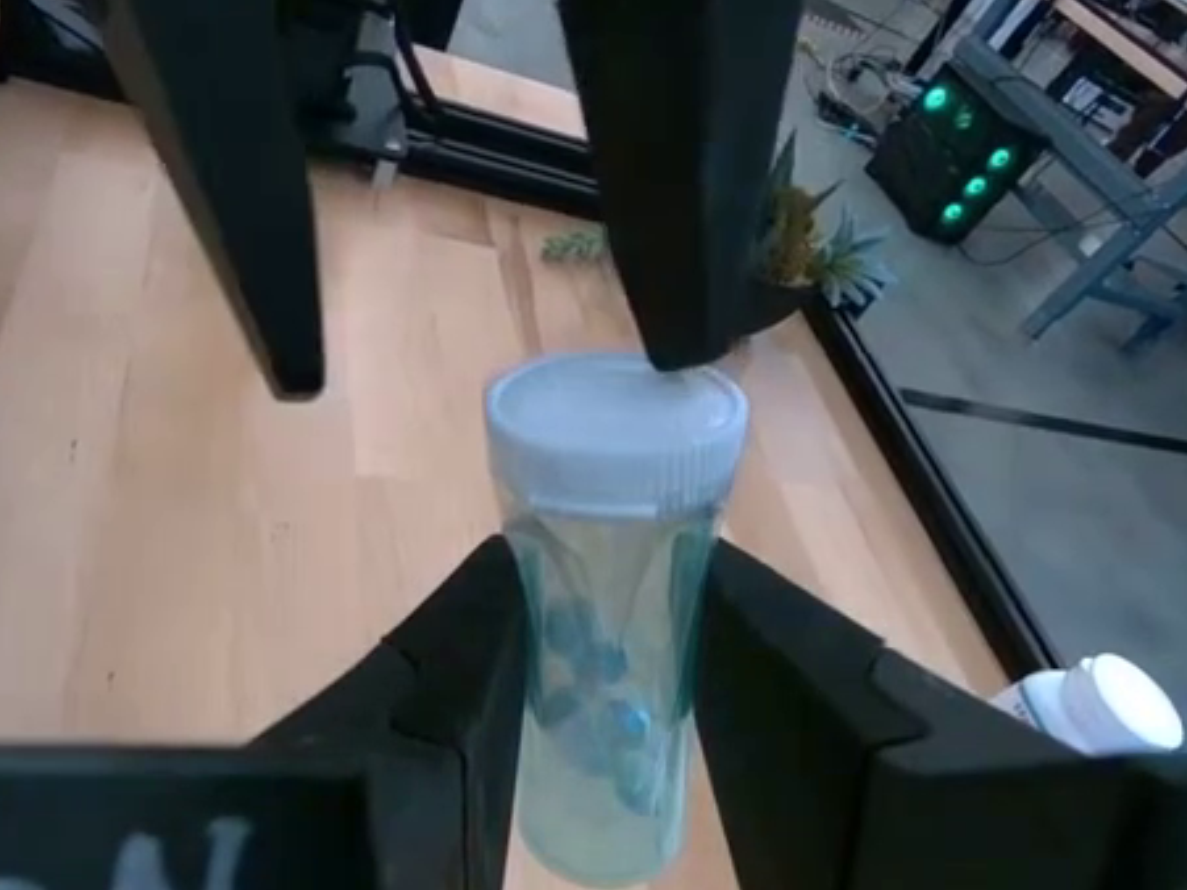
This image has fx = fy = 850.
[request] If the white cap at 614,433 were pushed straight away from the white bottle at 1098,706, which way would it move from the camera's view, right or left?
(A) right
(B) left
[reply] (B)
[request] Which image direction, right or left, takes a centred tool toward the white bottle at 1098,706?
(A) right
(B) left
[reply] (A)
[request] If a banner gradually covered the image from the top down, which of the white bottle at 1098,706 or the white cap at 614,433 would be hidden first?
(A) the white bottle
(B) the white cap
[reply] (B)
